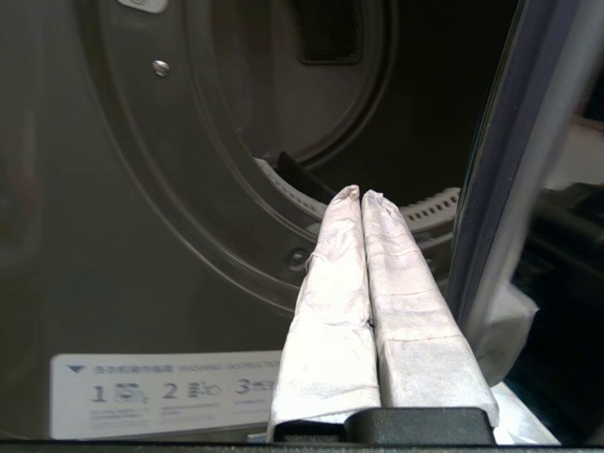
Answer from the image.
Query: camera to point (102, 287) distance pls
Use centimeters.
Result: 32.8 centimeters
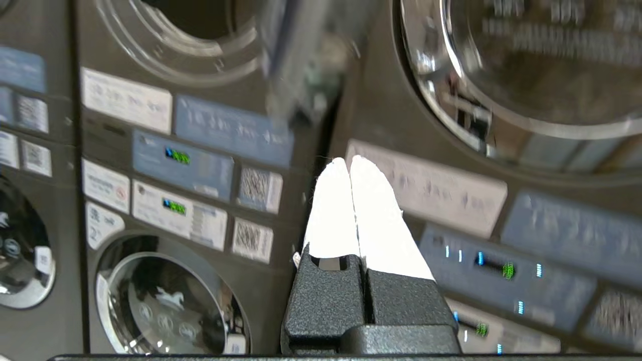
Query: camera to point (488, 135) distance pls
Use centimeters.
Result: 52.4 centimeters
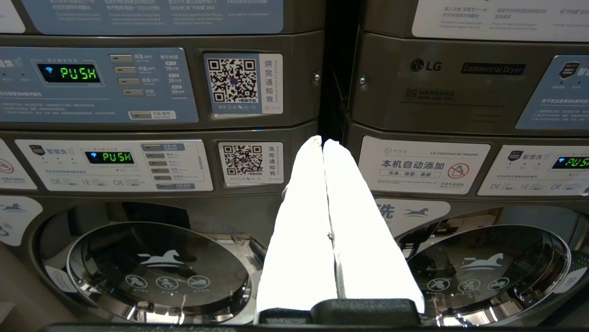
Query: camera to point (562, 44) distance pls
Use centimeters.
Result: 35.8 centimeters
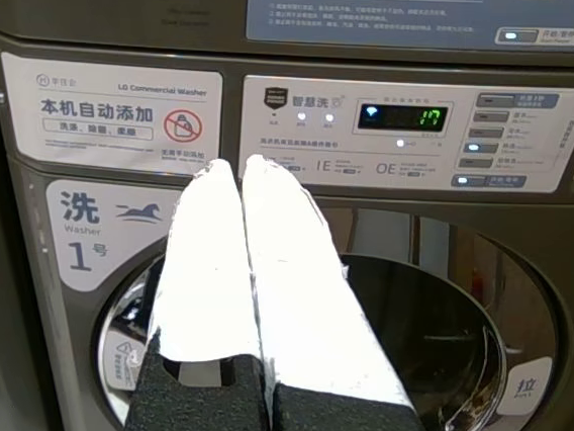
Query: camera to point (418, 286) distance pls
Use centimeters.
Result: 71.7 centimeters
